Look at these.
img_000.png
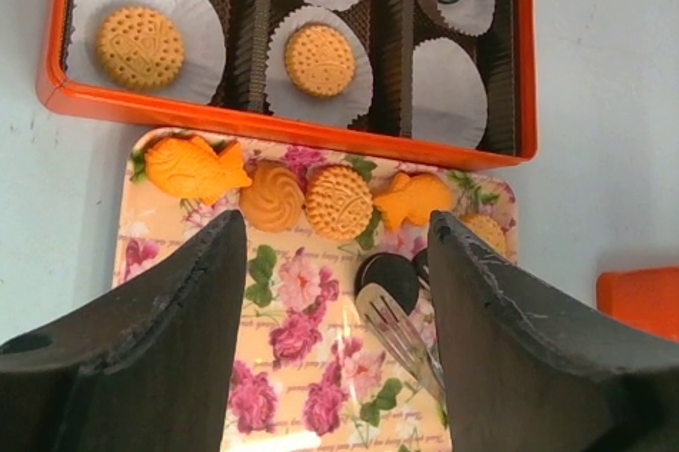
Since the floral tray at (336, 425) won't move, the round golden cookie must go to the right in the image to meet it.
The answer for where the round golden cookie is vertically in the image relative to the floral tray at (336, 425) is up.
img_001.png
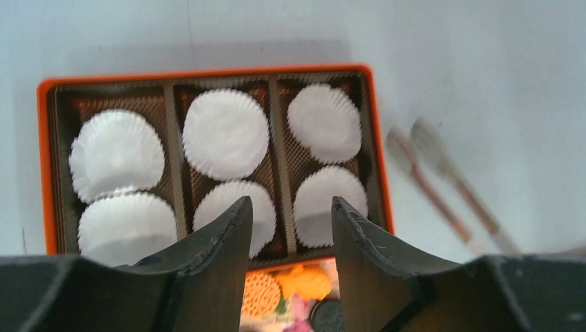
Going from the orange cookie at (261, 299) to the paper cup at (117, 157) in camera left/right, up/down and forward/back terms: 150 mm left, 154 mm up and 12 mm back.
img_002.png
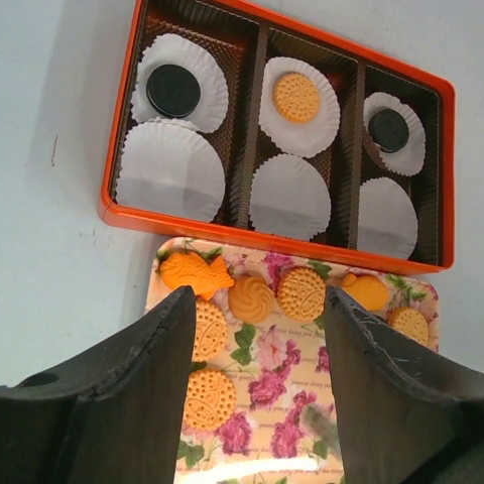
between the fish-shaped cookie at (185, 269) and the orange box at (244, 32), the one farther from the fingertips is the orange box.
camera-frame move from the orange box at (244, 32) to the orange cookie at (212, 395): 24 mm left, 311 mm down and 41 mm back
